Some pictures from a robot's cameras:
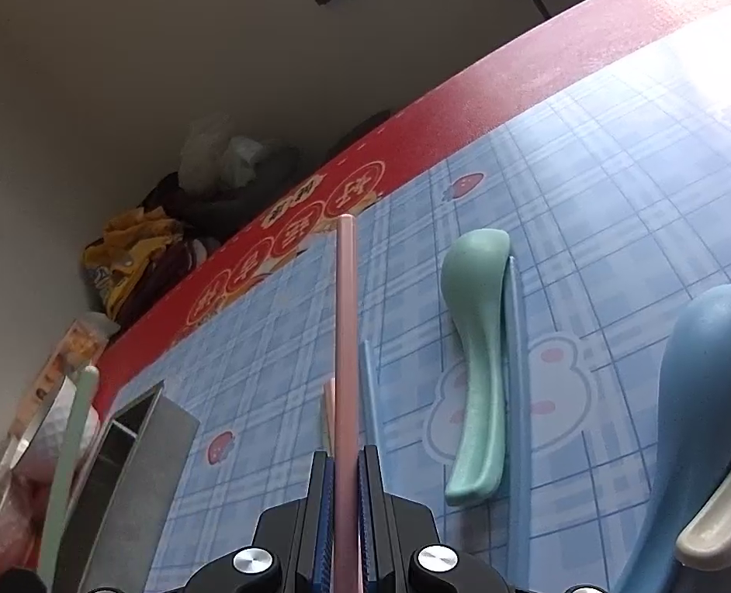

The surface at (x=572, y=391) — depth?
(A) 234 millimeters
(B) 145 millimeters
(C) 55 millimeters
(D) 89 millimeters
B

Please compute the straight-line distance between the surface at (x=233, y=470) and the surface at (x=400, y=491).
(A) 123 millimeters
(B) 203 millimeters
A

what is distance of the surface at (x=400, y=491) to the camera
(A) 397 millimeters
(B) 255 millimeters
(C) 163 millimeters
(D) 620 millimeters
C

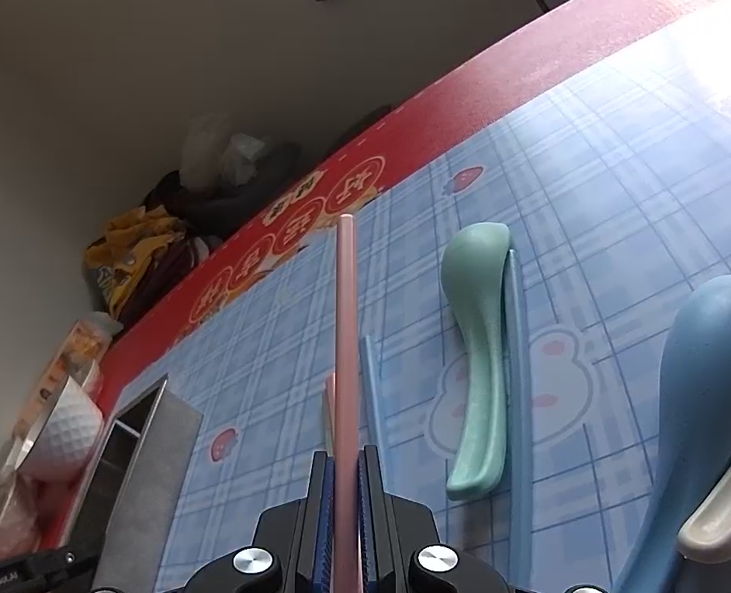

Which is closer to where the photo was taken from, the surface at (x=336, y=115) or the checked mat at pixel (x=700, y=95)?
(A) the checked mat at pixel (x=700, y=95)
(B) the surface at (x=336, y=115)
A

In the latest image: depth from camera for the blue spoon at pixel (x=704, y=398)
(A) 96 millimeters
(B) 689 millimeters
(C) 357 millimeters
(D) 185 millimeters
A

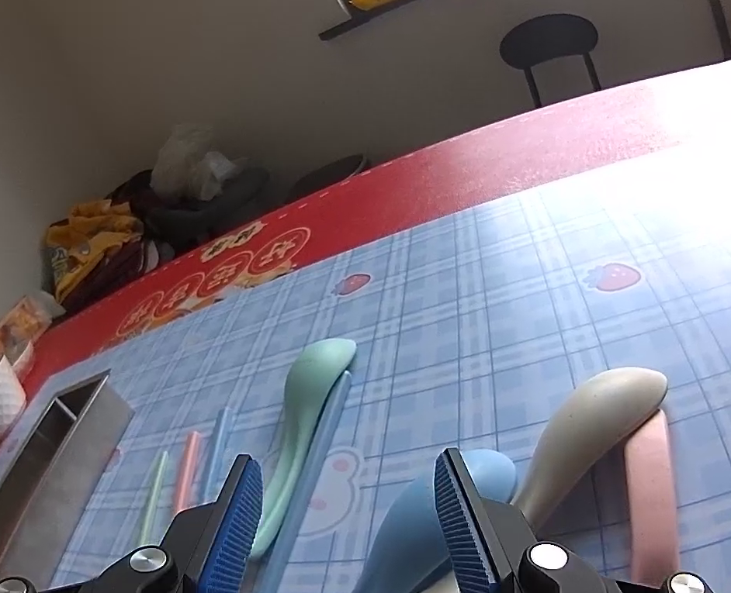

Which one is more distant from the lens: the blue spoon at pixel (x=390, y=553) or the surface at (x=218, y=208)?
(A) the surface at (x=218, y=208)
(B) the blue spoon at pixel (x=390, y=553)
A

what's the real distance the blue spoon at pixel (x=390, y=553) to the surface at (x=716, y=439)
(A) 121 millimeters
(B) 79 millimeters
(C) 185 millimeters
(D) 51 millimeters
A

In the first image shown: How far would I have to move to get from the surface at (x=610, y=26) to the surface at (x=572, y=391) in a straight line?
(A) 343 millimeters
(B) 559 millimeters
A

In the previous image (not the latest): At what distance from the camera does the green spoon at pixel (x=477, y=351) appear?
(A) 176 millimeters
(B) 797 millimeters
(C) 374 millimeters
A

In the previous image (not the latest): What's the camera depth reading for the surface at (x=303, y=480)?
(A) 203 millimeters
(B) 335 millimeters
A

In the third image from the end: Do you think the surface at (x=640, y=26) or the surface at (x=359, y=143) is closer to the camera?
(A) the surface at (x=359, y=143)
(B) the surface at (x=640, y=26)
B

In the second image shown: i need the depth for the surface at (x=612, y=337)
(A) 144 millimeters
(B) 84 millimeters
A

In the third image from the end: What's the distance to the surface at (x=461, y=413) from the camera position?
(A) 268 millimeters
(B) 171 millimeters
B

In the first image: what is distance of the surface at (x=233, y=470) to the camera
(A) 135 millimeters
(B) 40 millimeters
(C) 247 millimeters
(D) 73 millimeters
C

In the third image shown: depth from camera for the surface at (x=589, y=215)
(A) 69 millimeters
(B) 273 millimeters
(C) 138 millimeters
B

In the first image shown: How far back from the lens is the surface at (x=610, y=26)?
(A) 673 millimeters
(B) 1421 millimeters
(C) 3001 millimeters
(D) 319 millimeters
D

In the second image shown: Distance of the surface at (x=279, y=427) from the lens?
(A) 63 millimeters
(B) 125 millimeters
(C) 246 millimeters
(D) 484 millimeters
C

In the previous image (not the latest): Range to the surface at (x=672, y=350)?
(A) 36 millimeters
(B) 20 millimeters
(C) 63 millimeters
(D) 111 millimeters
D

